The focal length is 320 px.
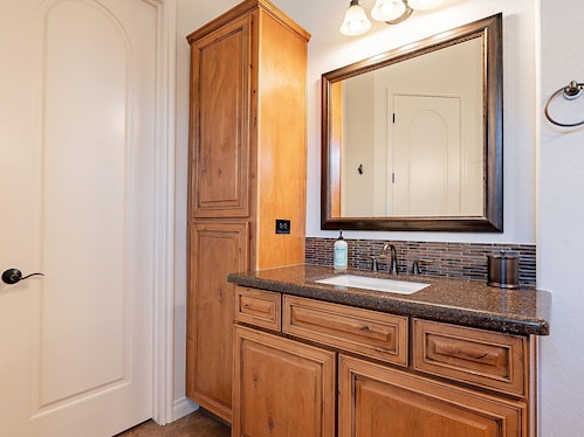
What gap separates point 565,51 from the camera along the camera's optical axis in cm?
106

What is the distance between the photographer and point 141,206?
72.5 inches

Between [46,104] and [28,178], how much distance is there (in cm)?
36

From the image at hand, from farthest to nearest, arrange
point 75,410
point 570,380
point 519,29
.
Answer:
point 75,410 > point 519,29 > point 570,380

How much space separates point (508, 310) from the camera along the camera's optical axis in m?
0.83

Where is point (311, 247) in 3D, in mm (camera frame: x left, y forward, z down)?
(-123, 1890, 172)

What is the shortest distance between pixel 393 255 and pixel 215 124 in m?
1.22

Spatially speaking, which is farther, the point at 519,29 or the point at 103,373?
the point at 103,373

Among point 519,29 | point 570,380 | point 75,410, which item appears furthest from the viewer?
point 75,410

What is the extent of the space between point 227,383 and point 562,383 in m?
1.46

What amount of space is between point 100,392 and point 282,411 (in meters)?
1.05

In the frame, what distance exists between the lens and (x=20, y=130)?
1.43m

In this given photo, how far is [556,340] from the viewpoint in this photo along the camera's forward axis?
1045 mm

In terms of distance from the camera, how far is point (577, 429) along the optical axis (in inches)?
38.9

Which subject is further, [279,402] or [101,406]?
[101,406]

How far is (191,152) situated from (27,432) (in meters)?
1.58

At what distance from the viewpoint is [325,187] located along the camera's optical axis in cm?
182

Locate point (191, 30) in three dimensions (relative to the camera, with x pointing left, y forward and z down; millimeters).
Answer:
(640, 2042, -1202)

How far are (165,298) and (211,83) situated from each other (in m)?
1.29

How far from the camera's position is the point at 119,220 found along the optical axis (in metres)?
1.76

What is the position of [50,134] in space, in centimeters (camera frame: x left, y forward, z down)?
(113, 152, -39)

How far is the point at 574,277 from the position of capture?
1.03m

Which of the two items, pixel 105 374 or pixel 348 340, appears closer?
pixel 348 340
